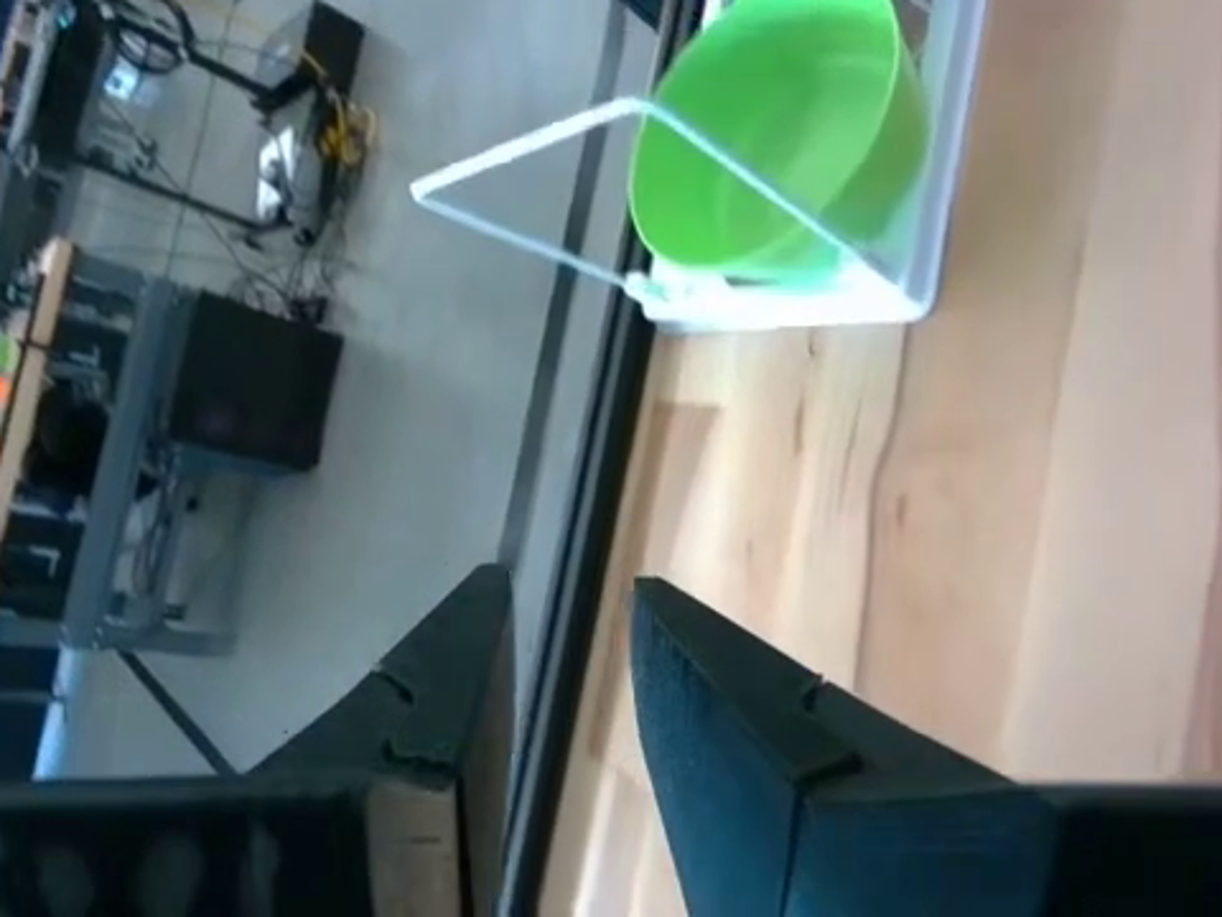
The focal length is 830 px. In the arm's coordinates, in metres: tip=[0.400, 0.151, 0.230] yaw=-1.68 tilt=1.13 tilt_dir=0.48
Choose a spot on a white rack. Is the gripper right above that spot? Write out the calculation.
White rack: at (879, 291)
Spot straight below the gripper: (1120, 769)
Offset right in the image ≈ -0.017 m
Offset up in the image ≈ 0.169 m
Image right, in the arm's axes = (cos(yaw), sin(yaw)) = (cos(-1.68), sin(-1.68)) = (-0.109, -0.994)
Image up, in the arm's axes = (-sin(yaw), cos(yaw)) = (0.994, -0.109)
Move = offset right * image right + offset up * image up = -0.017 * (-0.109, -0.994) + 0.169 * (0.994, -0.109) = (0.170, -0.002) m
Goal = tip + move = (0.400, 0.151) + (0.170, -0.002) = (0.570, 0.149) m
Distance to move = sqrt(0.170^2 + (-0.002)^2) = 0.170 m
Lined up (within 0.02 m)? 0.170 >= 0.02, so no
